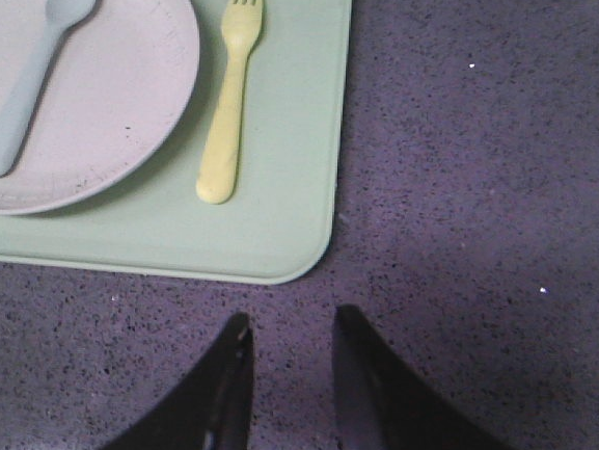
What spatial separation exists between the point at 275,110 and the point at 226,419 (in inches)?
10.29

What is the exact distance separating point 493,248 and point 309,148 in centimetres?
11.9

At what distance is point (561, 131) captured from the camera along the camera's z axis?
309 mm

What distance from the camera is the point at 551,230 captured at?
0.949 feet

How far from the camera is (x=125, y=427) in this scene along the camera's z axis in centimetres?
26.2

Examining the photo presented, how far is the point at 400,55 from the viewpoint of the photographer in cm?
33.1

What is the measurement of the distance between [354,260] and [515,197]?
0.326ft

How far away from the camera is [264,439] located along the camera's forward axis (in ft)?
0.85

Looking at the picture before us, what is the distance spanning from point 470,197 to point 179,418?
255 mm

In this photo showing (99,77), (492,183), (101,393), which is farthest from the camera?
(99,77)

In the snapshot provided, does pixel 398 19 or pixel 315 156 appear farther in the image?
pixel 398 19

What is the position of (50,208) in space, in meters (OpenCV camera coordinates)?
(-0.132, -0.009, 0.270)

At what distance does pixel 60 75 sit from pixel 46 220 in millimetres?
98

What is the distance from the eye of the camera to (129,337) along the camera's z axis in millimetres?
277

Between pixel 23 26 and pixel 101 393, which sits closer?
pixel 101 393

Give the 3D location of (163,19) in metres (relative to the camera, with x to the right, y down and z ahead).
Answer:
(-0.089, -0.135, 0.332)

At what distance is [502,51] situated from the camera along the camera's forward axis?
1.079 ft

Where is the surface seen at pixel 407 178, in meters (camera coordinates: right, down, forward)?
(0.064, -0.028, 0.302)

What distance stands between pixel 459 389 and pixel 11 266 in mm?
253

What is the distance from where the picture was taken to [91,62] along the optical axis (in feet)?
1.08

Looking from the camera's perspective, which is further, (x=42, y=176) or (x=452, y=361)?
(x=42, y=176)

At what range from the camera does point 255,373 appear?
0.882ft

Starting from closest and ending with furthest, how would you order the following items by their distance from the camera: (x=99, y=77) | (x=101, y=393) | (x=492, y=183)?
(x=101, y=393) < (x=492, y=183) < (x=99, y=77)
